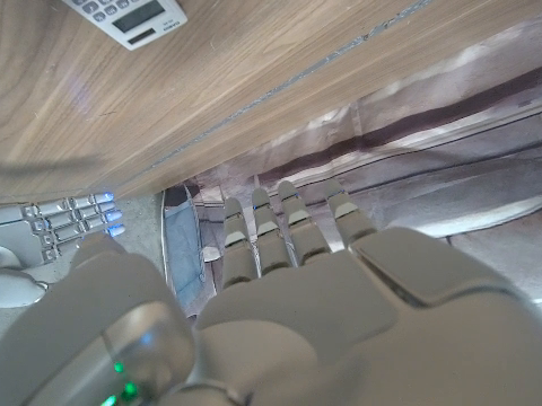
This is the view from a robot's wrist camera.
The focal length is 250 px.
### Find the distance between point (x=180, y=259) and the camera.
Looks like 89.7 centimetres.

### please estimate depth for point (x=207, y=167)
Roughly 77.0 centimetres.

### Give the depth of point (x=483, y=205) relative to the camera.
That's 46.6 centimetres.

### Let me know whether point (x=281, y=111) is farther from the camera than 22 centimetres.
yes

